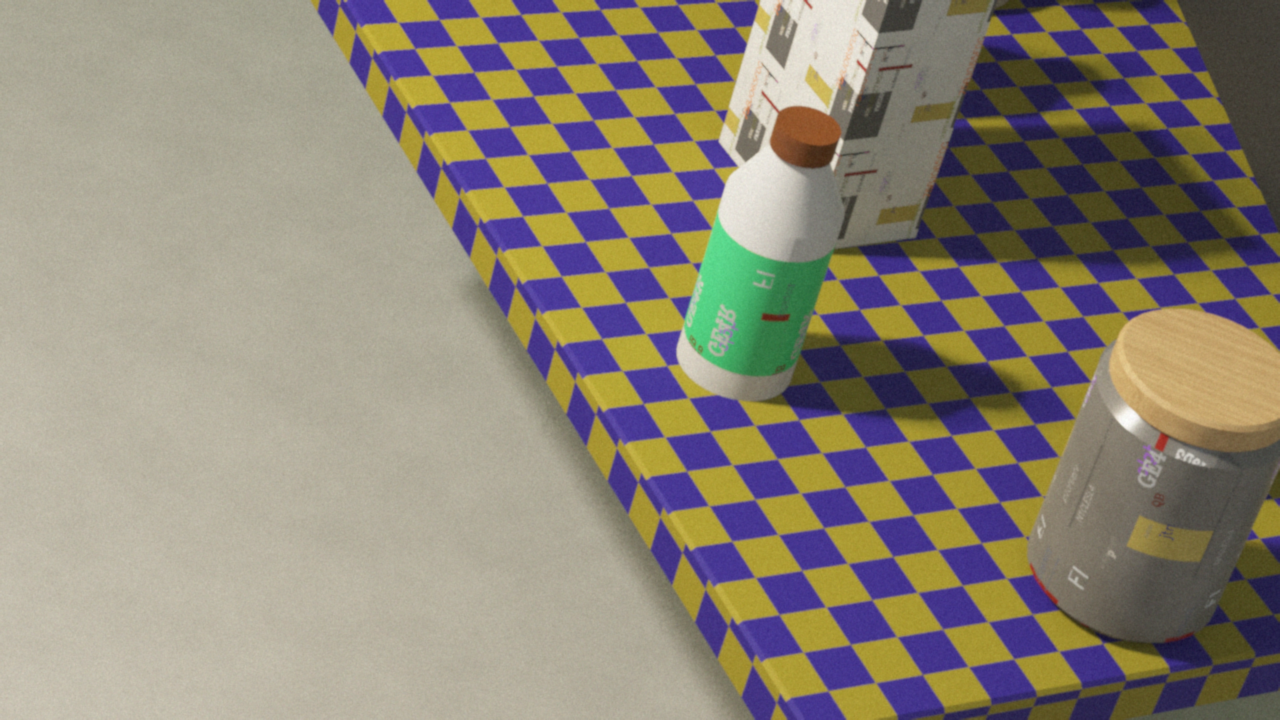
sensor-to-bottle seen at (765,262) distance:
1.54 m
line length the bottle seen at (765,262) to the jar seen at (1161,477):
0.21 m
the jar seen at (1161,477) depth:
1.45 m
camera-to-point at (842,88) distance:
1.64 m
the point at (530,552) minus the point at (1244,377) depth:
0.92 m
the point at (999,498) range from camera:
1.57 m
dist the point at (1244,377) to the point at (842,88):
0.28 m
